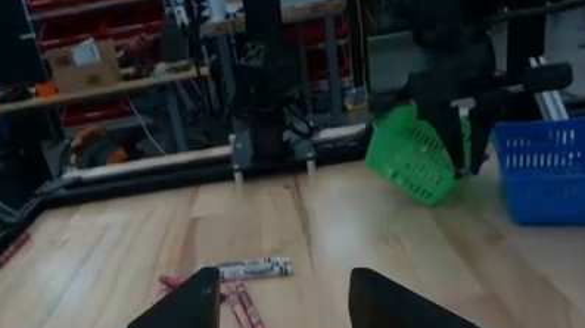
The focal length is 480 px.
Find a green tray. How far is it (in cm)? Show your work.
Pixel: (405, 158)
Endpoints: (376, 122), (447, 192)
Size in pixels = √((447 − 376)² + (192 − 122)²) = 100 px
True size ≈ 10.8 cm
Depth = focal length × true size / size in pixels = 480 × 10.8 / 100 = 51.8 cm
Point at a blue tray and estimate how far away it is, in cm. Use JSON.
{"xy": [566, 150], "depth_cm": 53.2}
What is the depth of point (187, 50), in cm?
293.0
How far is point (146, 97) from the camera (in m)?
3.20
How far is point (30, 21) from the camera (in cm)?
363.2
